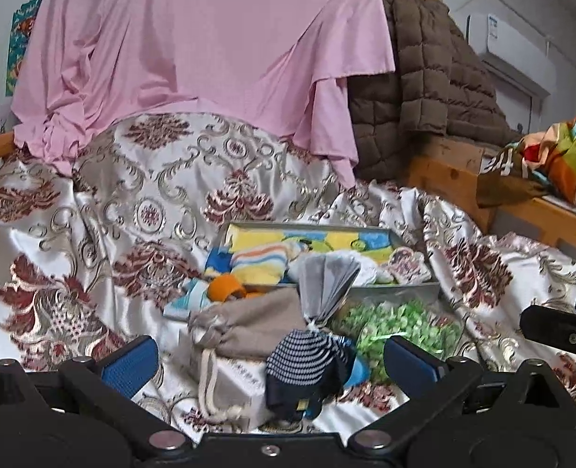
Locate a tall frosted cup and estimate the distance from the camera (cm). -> Not in this picture
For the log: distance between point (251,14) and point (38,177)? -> 88.9cm
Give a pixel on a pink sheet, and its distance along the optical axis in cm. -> (210,34), 101.9cm
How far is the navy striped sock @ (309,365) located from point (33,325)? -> 24.4cm
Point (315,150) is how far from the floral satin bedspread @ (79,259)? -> 72.4cm
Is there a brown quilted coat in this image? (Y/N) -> Y
